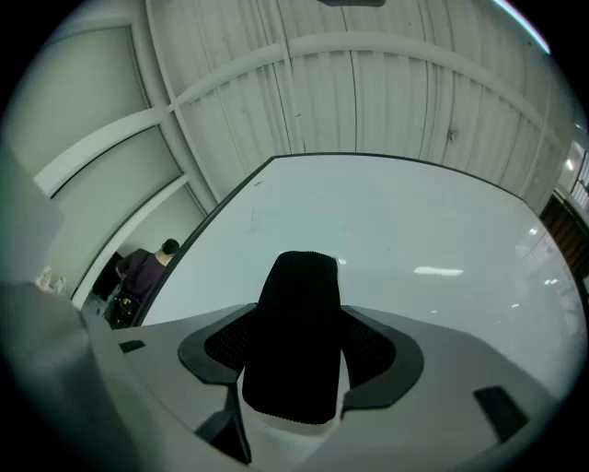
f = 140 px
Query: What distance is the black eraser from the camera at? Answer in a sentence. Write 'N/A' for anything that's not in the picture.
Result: Its depth is about 78 mm.
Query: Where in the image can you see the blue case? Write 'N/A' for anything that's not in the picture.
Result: N/A
